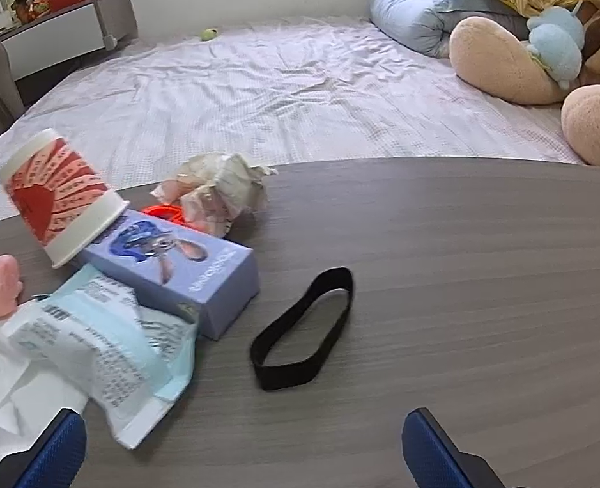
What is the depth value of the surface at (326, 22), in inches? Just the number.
54.3

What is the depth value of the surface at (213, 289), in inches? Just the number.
7.4

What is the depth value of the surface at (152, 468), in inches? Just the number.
5.8

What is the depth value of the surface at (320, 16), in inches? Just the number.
59.8

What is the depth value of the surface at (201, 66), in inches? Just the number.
37.9

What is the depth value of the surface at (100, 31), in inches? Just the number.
43.3

